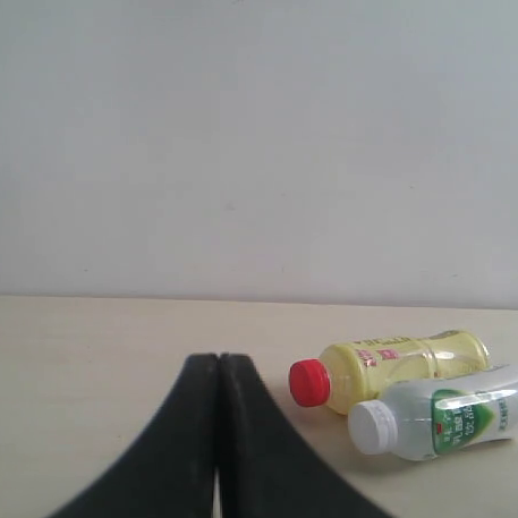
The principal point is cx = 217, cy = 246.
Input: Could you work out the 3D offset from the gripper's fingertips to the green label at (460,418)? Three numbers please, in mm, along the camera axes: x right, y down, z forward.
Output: [191, 104, 326]
